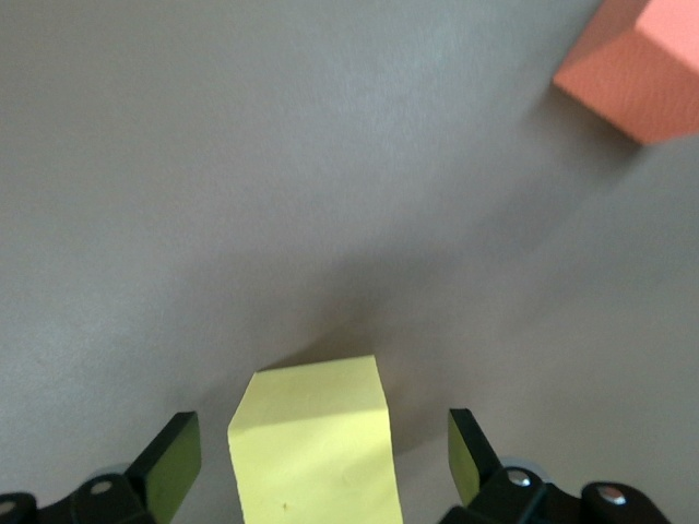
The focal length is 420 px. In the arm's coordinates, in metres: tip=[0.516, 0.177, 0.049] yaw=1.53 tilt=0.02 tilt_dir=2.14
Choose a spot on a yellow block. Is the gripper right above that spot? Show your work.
Yellow block: at (315, 445)
Spot straight below the gripper: (325, 406)
Offset right in the image ≈ -0.003 m
Offset up in the image ≈ -0.013 m
Image right, in the arm's axes = (cos(yaw), sin(yaw)) = (cos(1.53), sin(1.53)) = (0.041, 0.999)
Image up, in the arm's axes = (-sin(yaw), cos(yaw)) = (-0.999, 0.041)
Move = offset right · image right + offset up · image up = -0.003 · (0.041, 0.999) + (-0.013) · (-0.999, 0.041) = (0.013, -0.004) m
New position = tip + move = (0.516, 0.177) + (0.013, -0.004) = (0.529, 0.173) m
Distance to move = √(0.013² + (-0.004)²) = 0.014 m
Lined up (within 0.02 m)? 0.014 < 0.02, so yes
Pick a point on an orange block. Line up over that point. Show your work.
Orange block: at (640, 71)
Spot straight below the gripper: (325, 406)
Offset right in the image ≈ 0.130 m
Offset up in the image ≈ 0.134 m
Image right, in the arm's axes = (cos(yaw), sin(yaw)) = (cos(1.53), sin(1.53)) = (0.041, 0.999)
Image up, in the arm's axes = (-sin(yaw), cos(yaw)) = (-0.999, 0.041)
Move = offset right · image right + offset up · image up = 0.130 · (0.041, 0.999) + 0.134 · (-0.999, 0.041) = (-0.129, 0.135) m
New position = tip + move = (0.516, 0.177) + (-0.129, 0.135) = (0.387, 0.312) m
Distance to move = √((-0.129)² + 0.135²) = 0.187 m
Already lined up (within 0.02 m)? 0.187 ≥ 0.02, so no
